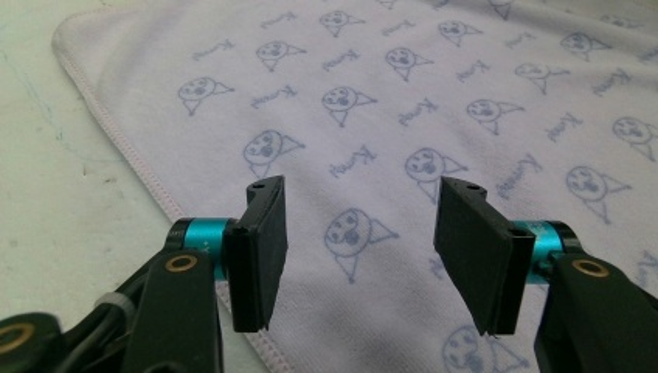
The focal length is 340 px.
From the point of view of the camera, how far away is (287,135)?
17.1 centimetres

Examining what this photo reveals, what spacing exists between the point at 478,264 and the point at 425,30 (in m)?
0.199

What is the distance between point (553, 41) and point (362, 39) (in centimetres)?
13.1

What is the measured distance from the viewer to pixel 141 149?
16.4 centimetres

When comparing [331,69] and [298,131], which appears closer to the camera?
[298,131]

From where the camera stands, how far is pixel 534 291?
4.54 inches

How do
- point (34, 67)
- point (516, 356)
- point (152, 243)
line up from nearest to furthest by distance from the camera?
point (516, 356)
point (152, 243)
point (34, 67)

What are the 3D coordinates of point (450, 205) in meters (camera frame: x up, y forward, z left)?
(-0.005, 0.093, -0.034)

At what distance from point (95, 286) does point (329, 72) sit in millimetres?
157

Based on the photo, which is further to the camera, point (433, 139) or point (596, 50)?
point (596, 50)

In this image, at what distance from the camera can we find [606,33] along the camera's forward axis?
23.3cm

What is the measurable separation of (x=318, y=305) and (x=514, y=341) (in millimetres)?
71

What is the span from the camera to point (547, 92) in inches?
7.72

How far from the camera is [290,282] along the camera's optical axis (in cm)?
12.9

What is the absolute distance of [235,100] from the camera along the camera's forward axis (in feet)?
0.608

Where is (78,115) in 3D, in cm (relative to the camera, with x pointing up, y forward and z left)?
(3.7, 17.7, 13.3)

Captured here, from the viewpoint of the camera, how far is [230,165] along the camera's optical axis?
16.0cm

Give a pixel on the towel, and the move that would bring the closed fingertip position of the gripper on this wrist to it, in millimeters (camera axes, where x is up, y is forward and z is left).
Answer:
[404, 100], offset (56, 75, -32)
